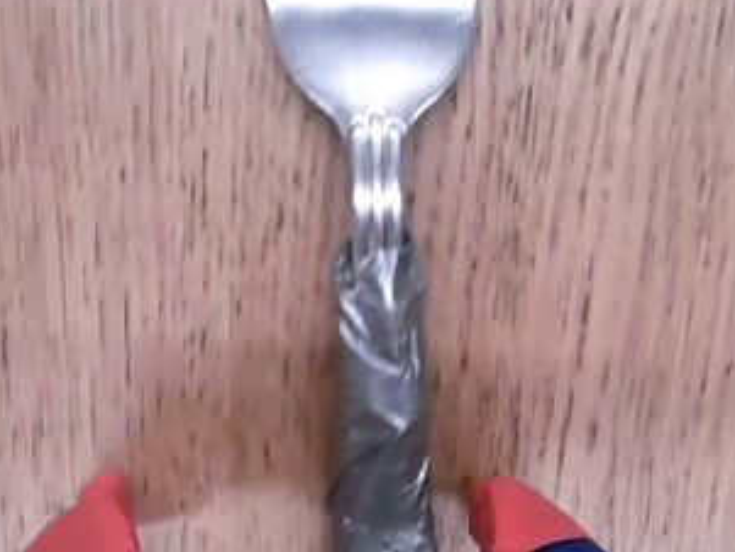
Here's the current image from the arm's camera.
<question>Estimate the true distance between the spot at pixel x=228, y=501 and the spot at pixel x=330, y=54. Use inches.</question>
<answer>Close to 2.4 in.</answer>
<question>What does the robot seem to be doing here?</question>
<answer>reaching to grasp a utensil</answer>
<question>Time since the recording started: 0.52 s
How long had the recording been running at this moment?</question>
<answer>0.52 s</answer>
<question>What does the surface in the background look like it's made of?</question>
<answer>wood</answer>
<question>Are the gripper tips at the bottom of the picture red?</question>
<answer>yes, they are</answer>
<question>How far is the fork at x=377, y=372 from where the picture was taken (inches)?</question>
<answer>Looks like 7.3 in.</answer>
<question>How far is the fork at x=377, y=372 away from the spot at pixel x=411, y=50 (inches)?</question>
<answer>About 1.4 in.</answer>
<question>In this photo, does the spot at pixel x=343, y=94 lie less than 17 in from the point the shot was taken from? Return a boolean.</question>
<answer>True</answer>
